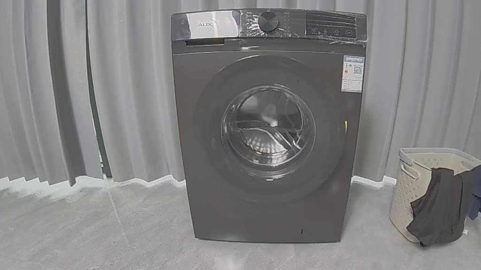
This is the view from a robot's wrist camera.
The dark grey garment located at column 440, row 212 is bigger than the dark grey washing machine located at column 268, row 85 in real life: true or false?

false

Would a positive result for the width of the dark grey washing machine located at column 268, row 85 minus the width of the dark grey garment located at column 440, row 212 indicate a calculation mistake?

no

